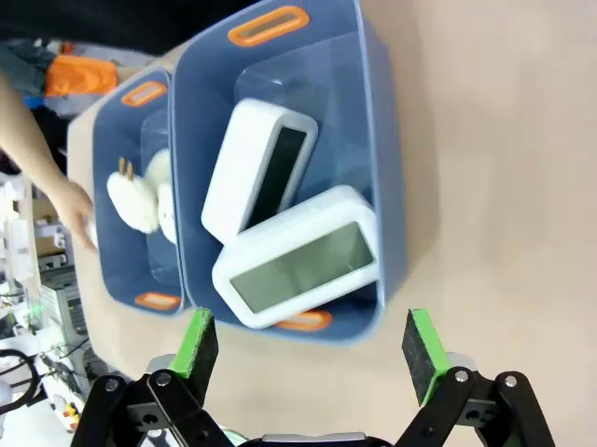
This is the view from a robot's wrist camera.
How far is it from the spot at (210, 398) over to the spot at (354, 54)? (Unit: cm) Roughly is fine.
Roughly 51 centimeters in a straight line.
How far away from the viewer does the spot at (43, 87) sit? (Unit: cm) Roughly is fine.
Maybe 121 centimeters.
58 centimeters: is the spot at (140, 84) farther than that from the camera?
No.
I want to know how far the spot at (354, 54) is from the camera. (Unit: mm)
Around 287 millimeters.
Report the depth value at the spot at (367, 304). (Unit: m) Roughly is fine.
0.30 meters, roughly.
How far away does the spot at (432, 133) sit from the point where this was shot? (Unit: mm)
The depth is 268 millimeters.
